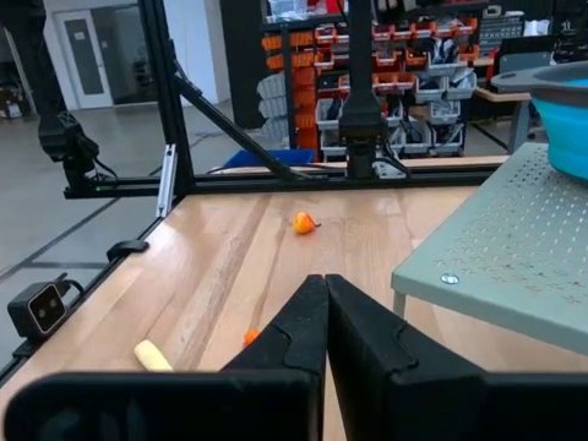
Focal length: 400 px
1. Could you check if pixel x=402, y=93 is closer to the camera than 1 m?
no
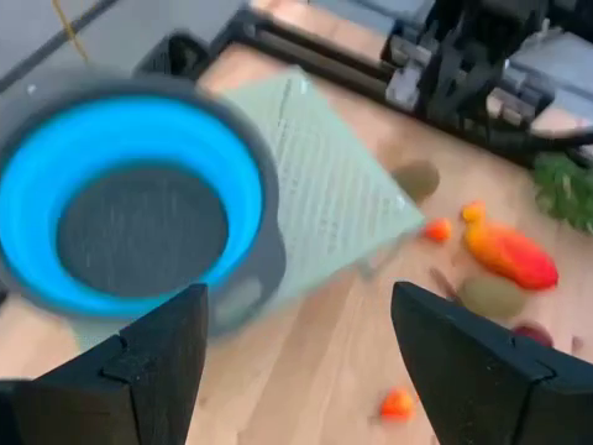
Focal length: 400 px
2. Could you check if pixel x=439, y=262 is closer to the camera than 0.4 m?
no
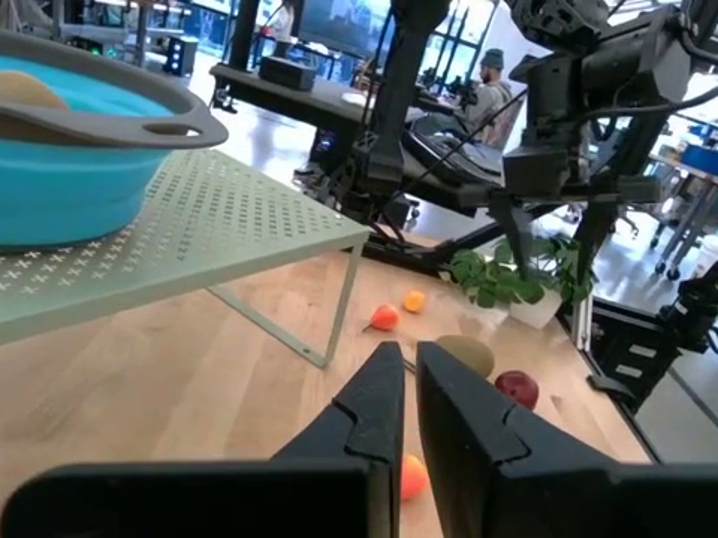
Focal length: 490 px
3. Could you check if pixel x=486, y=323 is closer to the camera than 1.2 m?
yes
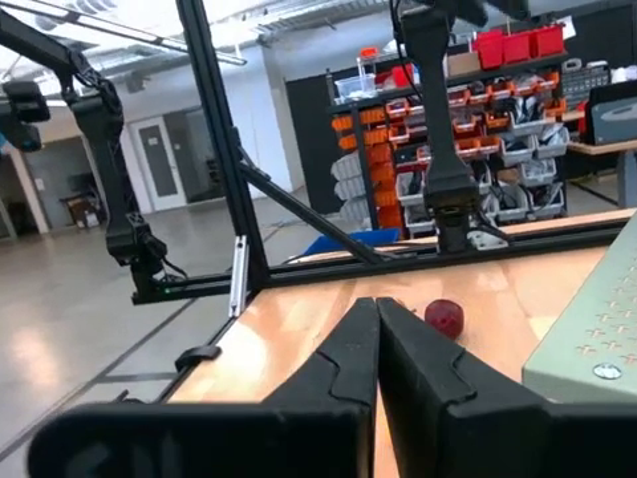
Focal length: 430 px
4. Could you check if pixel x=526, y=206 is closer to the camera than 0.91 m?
no
